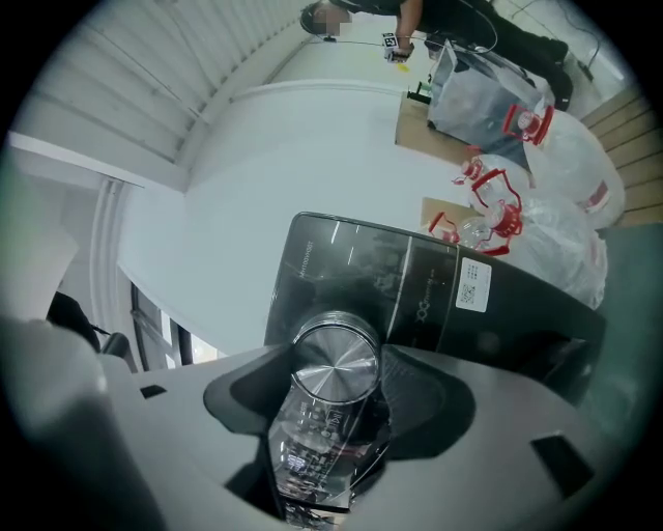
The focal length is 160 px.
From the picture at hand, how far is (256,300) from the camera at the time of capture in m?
1.01

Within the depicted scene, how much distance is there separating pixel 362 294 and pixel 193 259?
1.57m

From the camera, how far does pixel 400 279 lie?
0.373 ft

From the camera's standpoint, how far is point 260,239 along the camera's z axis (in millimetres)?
1005

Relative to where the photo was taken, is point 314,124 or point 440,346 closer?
point 440,346

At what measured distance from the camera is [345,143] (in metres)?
0.94

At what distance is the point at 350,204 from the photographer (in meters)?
0.94

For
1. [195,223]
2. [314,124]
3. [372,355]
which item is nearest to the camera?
[372,355]

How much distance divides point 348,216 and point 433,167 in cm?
70.7

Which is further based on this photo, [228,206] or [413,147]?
[228,206]

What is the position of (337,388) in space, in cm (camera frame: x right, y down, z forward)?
(0.2, 8.2, 9.3)

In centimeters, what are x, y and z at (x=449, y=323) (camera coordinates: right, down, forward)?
(9.0, 4.2, 10.4)

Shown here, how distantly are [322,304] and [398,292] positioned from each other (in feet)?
0.19

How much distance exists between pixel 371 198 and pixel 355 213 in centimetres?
13.8

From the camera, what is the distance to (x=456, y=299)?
105mm

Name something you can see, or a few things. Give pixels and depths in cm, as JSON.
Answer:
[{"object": "dial", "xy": [336, 360], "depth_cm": 9.4}]

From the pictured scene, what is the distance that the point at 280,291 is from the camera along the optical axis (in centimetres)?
11.8

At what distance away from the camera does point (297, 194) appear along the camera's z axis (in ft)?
3.19
